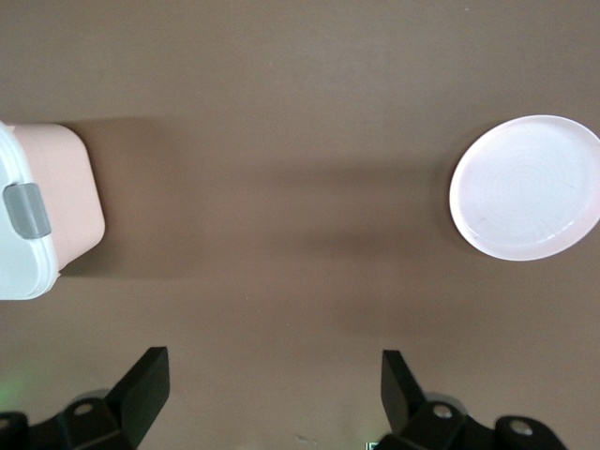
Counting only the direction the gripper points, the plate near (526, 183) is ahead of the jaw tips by 306 mm.
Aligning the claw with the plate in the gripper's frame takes 301 mm to the right and 80 mm up.
